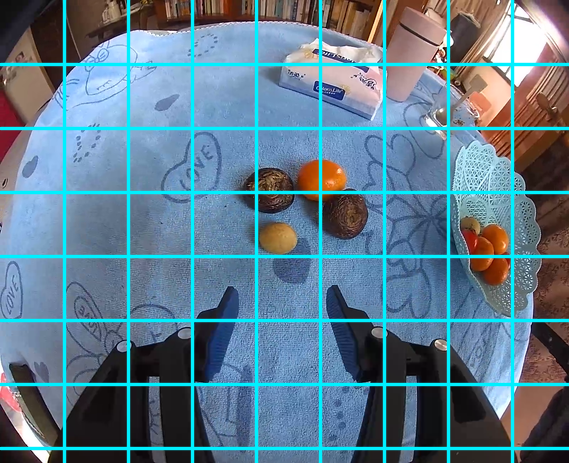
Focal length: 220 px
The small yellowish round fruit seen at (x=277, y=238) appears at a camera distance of 158 millimetres.
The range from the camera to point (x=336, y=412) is 133 millimetres.
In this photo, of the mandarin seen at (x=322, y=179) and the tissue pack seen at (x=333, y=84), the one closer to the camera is the mandarin.
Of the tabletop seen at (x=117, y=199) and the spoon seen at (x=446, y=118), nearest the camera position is the tabletop.
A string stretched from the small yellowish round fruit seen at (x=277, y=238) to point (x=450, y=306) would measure 196 millimetres.
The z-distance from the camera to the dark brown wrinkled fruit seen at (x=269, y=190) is 167 millimetres.
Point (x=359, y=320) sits 85 millimetres from the camera.
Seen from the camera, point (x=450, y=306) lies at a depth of 172 millimetres.
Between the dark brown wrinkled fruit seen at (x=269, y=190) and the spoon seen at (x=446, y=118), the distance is 296 millimetres.
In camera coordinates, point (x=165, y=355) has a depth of 61 millimetres.
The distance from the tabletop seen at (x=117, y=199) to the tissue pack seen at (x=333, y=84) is 264 millimetres.
